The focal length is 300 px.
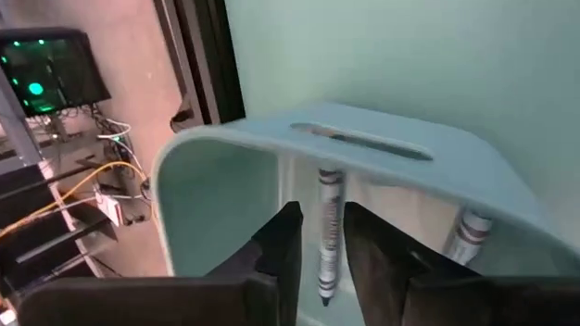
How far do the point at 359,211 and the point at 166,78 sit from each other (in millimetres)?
1689

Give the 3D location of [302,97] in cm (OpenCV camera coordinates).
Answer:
(0.5, -2.7, 12.3)

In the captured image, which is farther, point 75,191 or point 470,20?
point 75,191

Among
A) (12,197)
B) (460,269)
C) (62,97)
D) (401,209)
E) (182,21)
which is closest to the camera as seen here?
(460,269)

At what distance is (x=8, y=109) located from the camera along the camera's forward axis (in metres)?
1.752

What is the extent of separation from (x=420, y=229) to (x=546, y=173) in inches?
1.75

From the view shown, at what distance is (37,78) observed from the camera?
183.1 centimetres

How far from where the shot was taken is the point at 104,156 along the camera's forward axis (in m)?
2.393

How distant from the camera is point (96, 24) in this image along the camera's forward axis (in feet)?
5.861

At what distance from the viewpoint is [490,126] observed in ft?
0.281

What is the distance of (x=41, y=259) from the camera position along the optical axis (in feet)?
8.578

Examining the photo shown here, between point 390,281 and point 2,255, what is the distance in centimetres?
316.5

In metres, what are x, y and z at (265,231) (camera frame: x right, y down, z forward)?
(-0.007, 0.019, 0.081)

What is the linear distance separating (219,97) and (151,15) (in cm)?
160.2

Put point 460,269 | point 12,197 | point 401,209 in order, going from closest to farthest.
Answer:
point 460,269, point 401,209, point 12,197

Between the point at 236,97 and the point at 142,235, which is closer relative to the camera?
the point at 236,97

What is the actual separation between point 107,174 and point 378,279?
110.81 inches

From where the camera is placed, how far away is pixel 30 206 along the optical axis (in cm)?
235.7

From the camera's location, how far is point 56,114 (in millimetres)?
2037

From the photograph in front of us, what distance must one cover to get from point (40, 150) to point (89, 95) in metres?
0.497

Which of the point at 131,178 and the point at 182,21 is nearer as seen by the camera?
the point at 182,21

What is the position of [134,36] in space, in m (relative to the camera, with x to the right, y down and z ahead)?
(-0.826, -0.673, 1.604)

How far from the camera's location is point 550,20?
0.230ft
